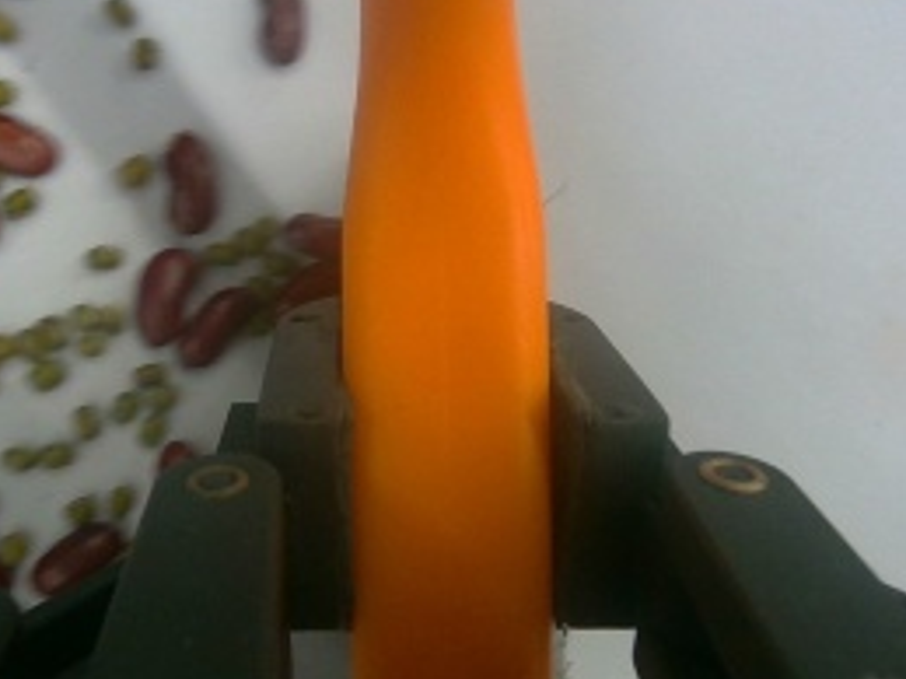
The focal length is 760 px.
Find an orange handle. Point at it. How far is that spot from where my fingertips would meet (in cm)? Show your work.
Where the fingertips would meet: pixel (433, 415), depth ≈ 11.2 cm
Orange handle: pixel (442, 225), depth ≈ 6.8 cm
Ahead = object depth − fingertip depth = 6.8 − 11.2 = -4.4 cm
Right of the fingertips ≈ -0.3 cm
Down from the fingertips ≈ -1.9 cm
Total distance = √(ahead² + right² + down²) = √((-4.4)² + (-0.3)² + (-1.9)²) = 4.8 cm
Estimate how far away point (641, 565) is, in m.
0.073
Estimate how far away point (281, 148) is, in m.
0.134
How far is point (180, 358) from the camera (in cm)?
12.6
